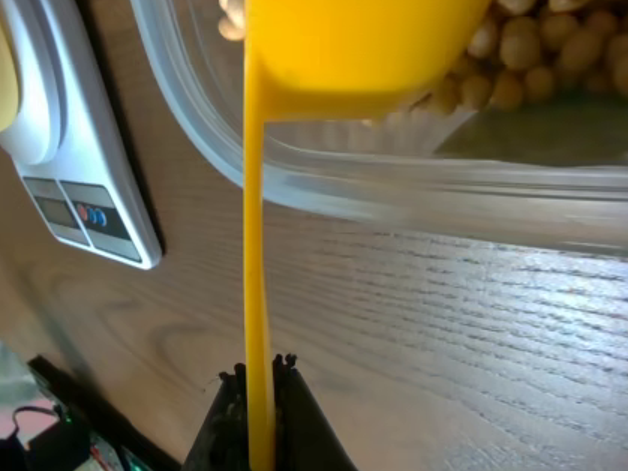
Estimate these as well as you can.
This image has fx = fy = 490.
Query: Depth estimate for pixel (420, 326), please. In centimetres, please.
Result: 19.5 centimetres
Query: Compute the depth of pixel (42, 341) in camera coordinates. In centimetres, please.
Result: 64.2 centimetres
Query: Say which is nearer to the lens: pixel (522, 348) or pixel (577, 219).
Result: Pixel (577, 219)
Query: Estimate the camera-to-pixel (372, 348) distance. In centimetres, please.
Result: 21.7 centimetres
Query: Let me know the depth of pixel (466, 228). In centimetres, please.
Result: 8.5 centimetres
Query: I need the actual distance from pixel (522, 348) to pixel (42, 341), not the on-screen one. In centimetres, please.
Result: 66.2 centimetres
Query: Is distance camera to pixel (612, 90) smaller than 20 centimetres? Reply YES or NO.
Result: YES
